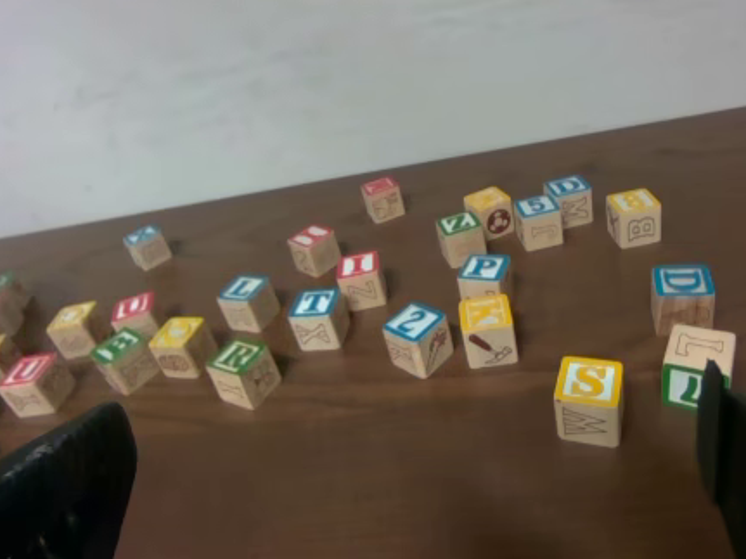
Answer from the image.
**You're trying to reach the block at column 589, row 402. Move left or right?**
right

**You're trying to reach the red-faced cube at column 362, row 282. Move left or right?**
left

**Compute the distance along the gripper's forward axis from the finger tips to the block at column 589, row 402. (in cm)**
14.0 cm

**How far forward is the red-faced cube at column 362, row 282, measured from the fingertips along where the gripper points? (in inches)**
11.2 in

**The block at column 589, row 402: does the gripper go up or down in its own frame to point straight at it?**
down

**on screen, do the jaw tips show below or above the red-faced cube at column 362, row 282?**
below

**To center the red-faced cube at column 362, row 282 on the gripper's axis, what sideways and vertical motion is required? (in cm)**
3.5 cm left; 12.1 cm down

